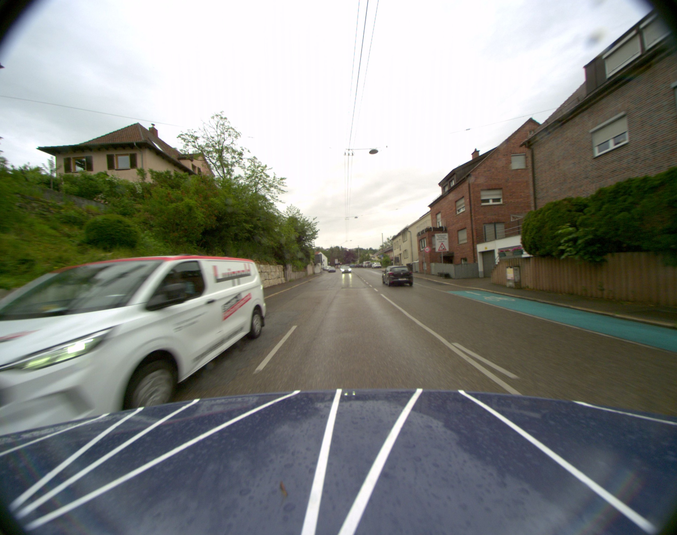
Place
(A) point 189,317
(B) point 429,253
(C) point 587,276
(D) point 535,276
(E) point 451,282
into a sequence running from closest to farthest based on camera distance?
(A) point 189,317 < (C) point 587,276 < (D) point 535,276 < (E) point 451,282 < (B) point 429,253

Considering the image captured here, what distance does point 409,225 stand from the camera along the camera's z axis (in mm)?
35602

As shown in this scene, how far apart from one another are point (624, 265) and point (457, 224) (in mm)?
16013

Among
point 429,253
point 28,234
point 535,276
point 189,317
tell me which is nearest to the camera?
point 189,317

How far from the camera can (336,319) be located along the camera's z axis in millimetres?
7980

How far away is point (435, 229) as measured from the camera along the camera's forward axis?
83.6 feet

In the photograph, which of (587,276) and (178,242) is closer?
(587,276)

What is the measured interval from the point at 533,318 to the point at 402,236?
32667mm

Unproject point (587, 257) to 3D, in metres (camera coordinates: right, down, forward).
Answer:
(8.87, -0.46, 8.50)

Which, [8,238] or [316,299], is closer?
[8,238]

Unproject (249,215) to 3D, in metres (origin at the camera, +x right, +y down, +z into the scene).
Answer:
(-7.69, -4.64, 20.15)

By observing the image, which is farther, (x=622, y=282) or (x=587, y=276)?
(x=587, y=276)

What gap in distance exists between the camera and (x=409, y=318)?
776 centimetres

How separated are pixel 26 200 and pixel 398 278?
1670cm

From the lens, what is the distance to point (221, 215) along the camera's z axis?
15047mm

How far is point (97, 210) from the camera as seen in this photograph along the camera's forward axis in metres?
11.3

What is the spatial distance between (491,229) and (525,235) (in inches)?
380

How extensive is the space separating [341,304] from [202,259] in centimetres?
889

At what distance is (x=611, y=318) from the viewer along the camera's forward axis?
684 centimetres

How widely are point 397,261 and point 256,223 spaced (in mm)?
33275

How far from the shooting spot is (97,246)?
27.4 feet

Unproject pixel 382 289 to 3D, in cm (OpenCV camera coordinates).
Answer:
(307, 137, 1703)

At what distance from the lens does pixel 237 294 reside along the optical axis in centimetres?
494
